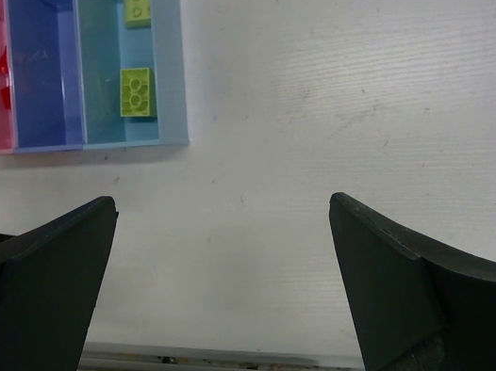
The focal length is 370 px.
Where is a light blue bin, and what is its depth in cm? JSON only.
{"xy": [112, 48], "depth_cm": 38.3}
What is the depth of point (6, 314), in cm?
7.9
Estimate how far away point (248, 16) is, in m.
0.37
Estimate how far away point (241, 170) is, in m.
0.37
